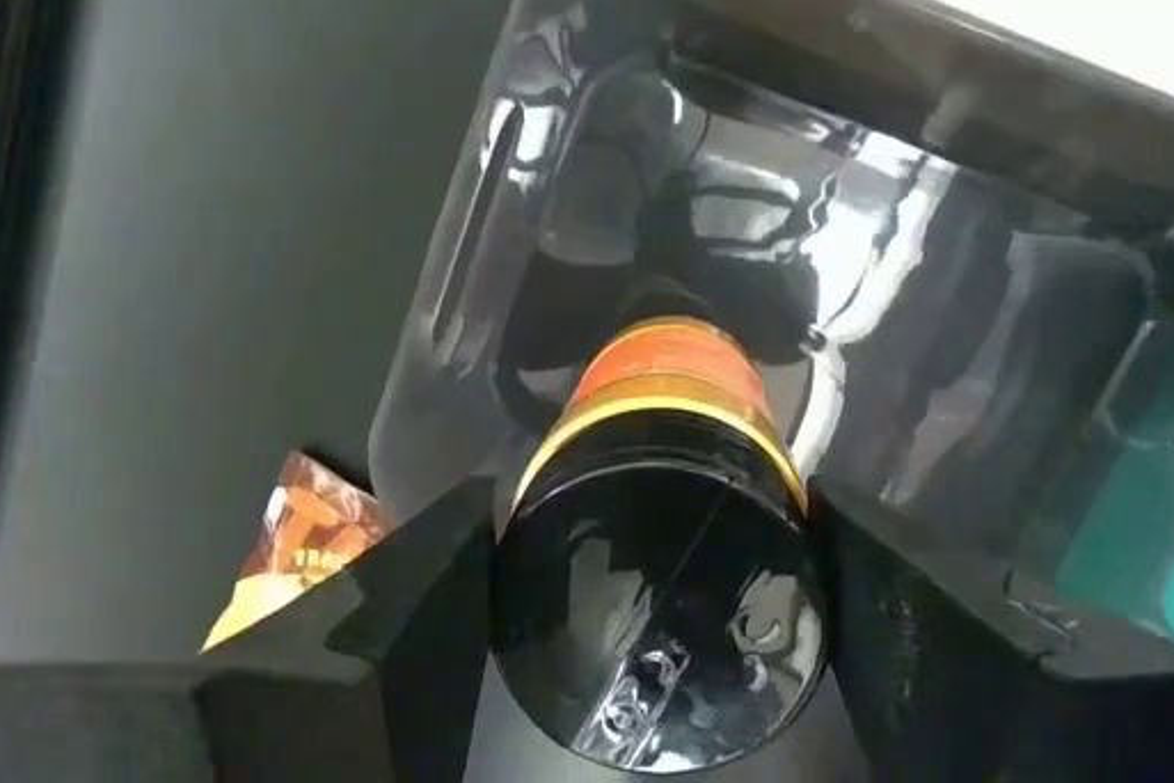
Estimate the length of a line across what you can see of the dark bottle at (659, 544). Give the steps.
Actual span ≈ 3.8 cm
Opposite edges: (496, 573), (805, 520)
Span in pixels = √((805 − 496)² + (573 − 520)²) = 314 px
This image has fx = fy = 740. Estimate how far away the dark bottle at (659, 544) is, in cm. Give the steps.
Distance = focal length × actual span ÷ span in pixels = 740 × 3.8 ÷ 314 = 9.0 cm
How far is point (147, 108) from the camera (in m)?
0.231
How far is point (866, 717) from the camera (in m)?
0.086
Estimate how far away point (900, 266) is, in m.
0.220
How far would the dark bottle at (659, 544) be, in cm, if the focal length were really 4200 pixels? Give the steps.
Distance = focal length × actual span ÷ span in pixels = 4200 × 3.8 ÷ 314 = 50.8 cm
